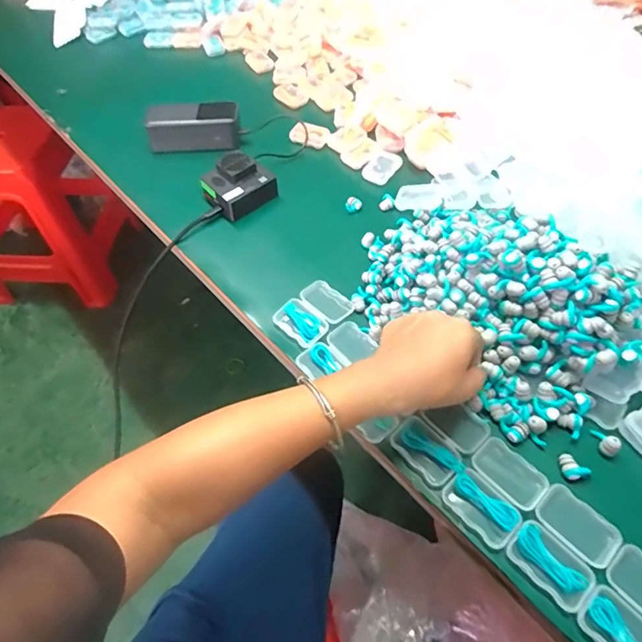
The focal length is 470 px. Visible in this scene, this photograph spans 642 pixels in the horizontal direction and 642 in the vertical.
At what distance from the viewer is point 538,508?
0.405 m

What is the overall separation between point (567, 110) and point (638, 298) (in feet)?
1.108

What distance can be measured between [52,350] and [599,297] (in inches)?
56.14

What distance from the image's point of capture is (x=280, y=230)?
61.0cm

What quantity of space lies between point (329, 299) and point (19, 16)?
1.167 meters

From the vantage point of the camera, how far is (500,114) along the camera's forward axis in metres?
0.651

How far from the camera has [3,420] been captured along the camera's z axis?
1.287 m

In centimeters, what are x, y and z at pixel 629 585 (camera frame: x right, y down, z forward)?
(22.1, 19.0, 37.6)

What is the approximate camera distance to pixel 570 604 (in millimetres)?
365

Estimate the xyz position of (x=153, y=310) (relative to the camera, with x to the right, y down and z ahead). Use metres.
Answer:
(-0.498, -0.033, 1.369)

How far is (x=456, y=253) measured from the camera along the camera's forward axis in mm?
476

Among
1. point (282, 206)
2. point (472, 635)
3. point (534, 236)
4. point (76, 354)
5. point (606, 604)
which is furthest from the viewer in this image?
point (76, 354)

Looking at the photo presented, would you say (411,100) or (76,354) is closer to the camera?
(411,100)

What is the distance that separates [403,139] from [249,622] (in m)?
0.605

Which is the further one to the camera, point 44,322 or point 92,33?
point 44,322

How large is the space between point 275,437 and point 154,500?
87 millimetres

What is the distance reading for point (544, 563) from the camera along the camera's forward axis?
376 millimetres

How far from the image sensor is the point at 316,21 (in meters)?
0.801

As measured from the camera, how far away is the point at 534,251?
446mm

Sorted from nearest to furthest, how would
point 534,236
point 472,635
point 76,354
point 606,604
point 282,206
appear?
point 606,604
point 534,236
point 282,206
point 472,635
point 76,354

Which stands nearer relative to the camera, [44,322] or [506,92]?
[506,92]

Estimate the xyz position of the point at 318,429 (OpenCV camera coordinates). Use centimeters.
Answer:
(-0.2, 7.5, 34.0)

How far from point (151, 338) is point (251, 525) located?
0.921 meters
